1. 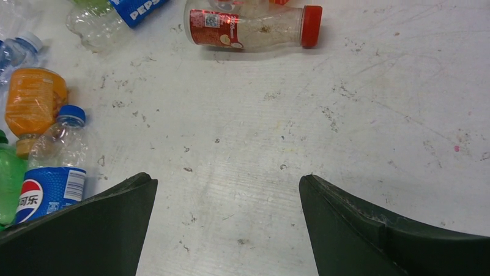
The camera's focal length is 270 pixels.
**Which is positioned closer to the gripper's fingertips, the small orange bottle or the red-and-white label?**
the red-and-white label

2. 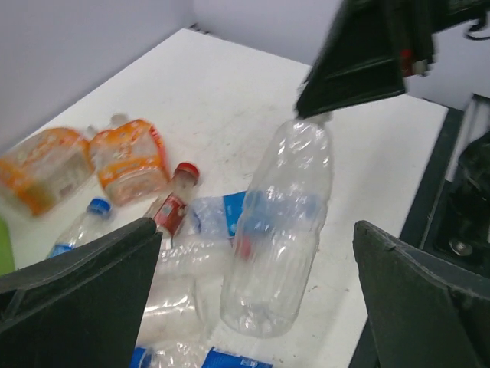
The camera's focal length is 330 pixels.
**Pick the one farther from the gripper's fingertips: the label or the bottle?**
the label

